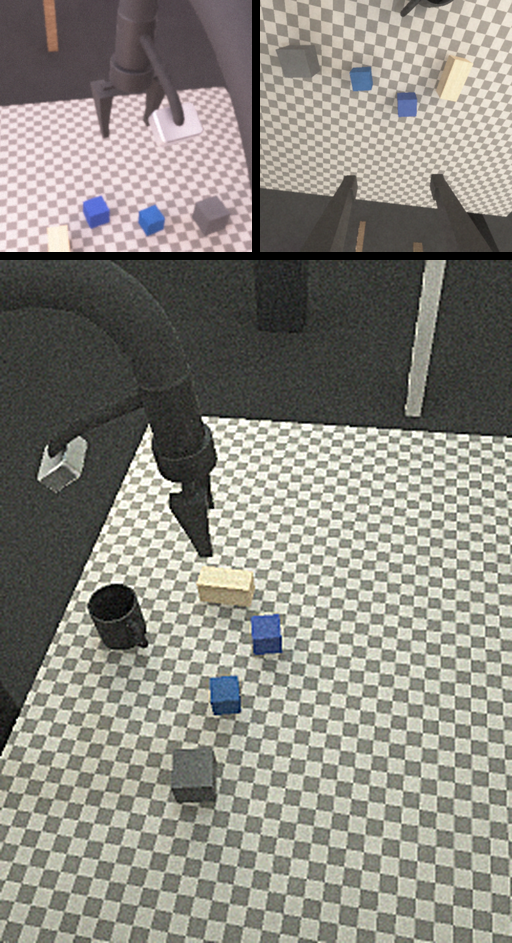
What is the distance between the camera and the block seen at column 407, row 104?
0.385 m.
What is the distance between the camera and the spot at column 348, row 43?
0.362 m.
What is the distance between the camera and the spot at column 440, row 35?
0.347 m.
What is the distance between the camera and the spot at column 402, row 38?
0.353 m.
